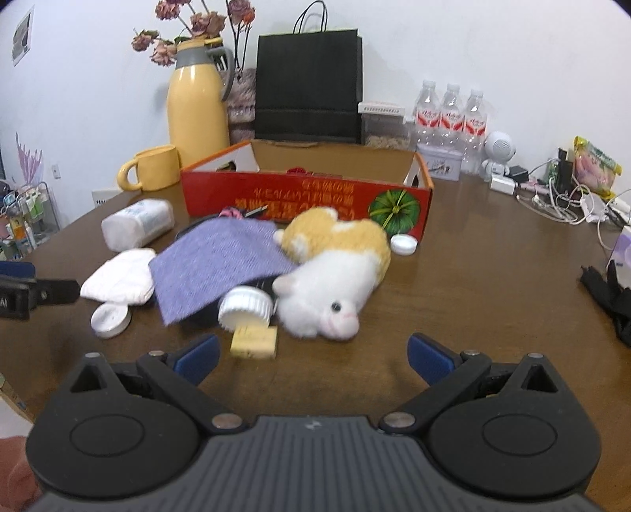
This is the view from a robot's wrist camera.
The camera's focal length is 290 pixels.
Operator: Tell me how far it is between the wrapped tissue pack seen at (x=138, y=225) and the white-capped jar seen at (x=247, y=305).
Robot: Just about 20.9 cm.
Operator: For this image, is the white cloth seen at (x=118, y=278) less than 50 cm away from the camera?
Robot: Yes
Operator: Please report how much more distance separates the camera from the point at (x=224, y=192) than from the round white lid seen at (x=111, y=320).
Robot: That's about 15.3 cm.
